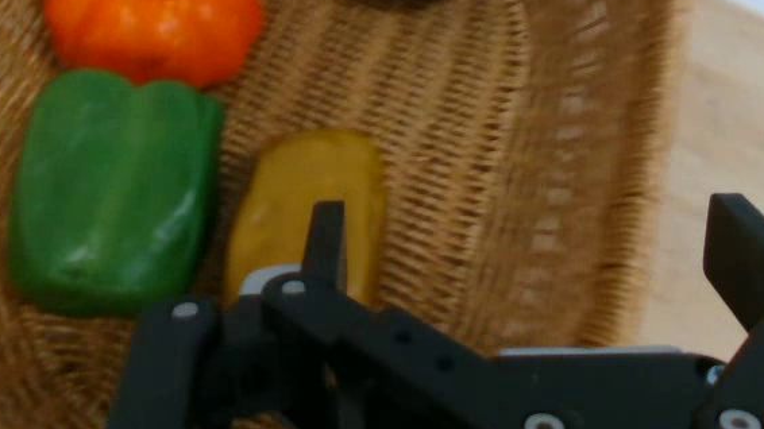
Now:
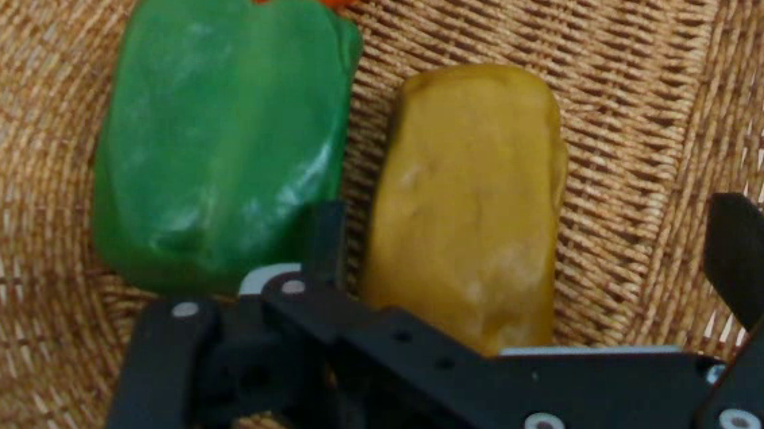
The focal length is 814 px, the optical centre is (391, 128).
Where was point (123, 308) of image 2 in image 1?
[35, 333]
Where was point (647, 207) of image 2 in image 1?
[467, 236]
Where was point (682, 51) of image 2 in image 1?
[498, 112]
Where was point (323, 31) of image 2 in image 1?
[189, 107]
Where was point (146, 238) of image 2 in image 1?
[47, 270]
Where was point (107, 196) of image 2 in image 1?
[16, 239]
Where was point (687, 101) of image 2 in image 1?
[500, 152]
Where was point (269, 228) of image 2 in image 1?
[145, 258]
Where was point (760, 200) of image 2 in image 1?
[548, 228]
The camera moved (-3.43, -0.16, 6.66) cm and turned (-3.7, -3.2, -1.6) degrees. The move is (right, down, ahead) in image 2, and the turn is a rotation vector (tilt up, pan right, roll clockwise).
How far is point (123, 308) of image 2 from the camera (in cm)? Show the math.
Match in image 1: (35, 333)
Lens distortion: small
With the camera's turn undone = (35, 333) rotated by (3.7, 3.2, 1.6) degrees = (88, 265)
Disparity in y = 265 - 308 = -43 px
Pixels from centre = 265 - 128 = 137 px
Depth = (focal length * move down - pixels from centre * move ahead) / disparity = (814 * (-0.16) - 137 * 6.66) / (-43) = (-130.24 - 912.42) / (-43) = -1042.66 / (-43) = 24.2 cm
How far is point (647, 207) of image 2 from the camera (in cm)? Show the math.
Match in image 1: (467, 236)
Lens distortion: small
With the camera's turn undone = (467, 236) rotated by (3.7, 3.2, 1.6) degrees = (510, 186)
Disparity in x = 510 - 647 = -137 px
Pixels from centre = 510 - 391 = 119 px
Depth = (focal length * move right - pixels from centre * move ahead) / disparity = (814 * (-3.43) - 119 * 6.66) / (-137) = (-2792.02 - 792.54) / (-137) = -3584.56 / (-137) = 26.2 cm
